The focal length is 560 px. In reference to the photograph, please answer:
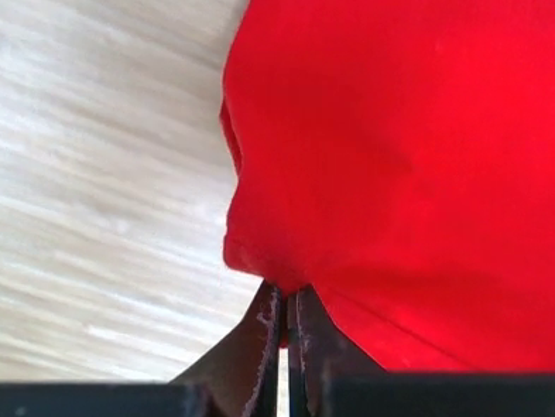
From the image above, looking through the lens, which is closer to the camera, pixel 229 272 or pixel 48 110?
pixel 48 110

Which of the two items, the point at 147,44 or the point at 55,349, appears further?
the point at 55,349

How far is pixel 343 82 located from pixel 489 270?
0.105 meters

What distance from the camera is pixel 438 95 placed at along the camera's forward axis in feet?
0.692

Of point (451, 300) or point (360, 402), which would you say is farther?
point (451, 300)

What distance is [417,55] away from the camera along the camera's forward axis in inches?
8.09

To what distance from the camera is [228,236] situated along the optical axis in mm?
228

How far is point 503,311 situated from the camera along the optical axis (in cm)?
24.6

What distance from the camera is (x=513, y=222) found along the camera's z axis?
23.1cm

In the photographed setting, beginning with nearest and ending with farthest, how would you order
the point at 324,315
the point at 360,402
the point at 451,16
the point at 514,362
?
the point at 360,402
the point at 324,315
the point at 451,16
the point at 514,362

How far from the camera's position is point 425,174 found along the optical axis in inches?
8.72

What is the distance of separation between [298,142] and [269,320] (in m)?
0.115

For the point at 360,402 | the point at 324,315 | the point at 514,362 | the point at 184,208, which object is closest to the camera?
the point at 360,402

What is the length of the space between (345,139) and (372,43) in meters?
0.037

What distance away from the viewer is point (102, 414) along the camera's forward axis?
0.033 m

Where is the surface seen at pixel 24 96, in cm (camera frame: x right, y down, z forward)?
(-9.2, -4.0, 20.6)

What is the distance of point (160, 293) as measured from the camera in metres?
0.238

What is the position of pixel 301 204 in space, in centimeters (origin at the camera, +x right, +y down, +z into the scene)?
(1.0, -0.2, 22.2)

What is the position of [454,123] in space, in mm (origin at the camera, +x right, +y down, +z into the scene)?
(69, -33, 215)

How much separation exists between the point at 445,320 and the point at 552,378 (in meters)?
0.223

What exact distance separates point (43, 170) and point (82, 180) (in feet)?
0.049

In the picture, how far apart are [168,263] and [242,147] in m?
0.059

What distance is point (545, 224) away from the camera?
0.232 meters
